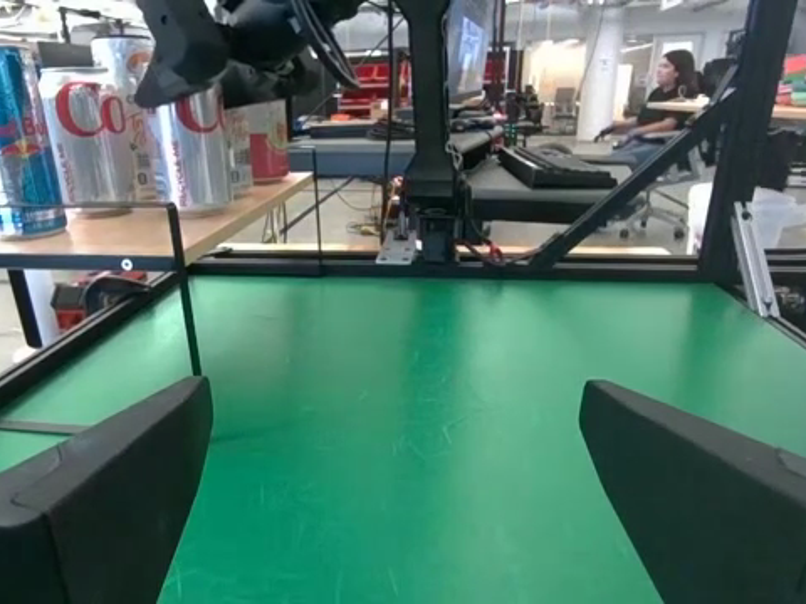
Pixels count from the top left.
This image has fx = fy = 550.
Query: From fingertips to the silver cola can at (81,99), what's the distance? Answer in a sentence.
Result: I estimate 44.3 centimeters.
